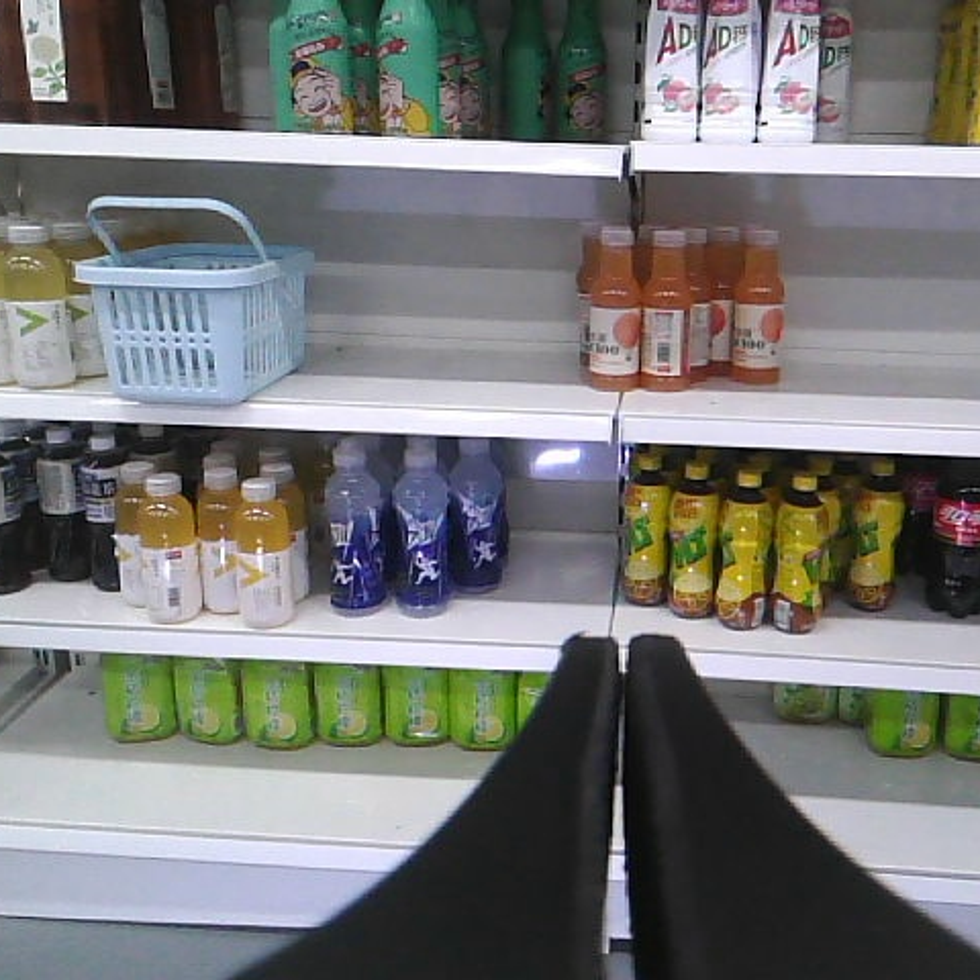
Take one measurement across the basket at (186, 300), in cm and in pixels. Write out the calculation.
Physical size ≈ 24.5 cm
Edge pixels: (94, 298), (302, 303)
Size in the image = √((302 − 94)² + (303 − 298)²) = 208 px
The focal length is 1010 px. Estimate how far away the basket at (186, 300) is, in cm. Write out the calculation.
Depth = focal length × physical size / size in the image = 1010 × 24.5 / 208 = 119.0 cm
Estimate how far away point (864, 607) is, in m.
1.133
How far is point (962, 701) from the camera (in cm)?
119.4
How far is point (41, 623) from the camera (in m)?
1.212
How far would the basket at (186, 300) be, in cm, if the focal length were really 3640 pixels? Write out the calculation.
Depth = focal length × physical size / size in the image = 3640 × 24.5 / 208 = 428.8 cm
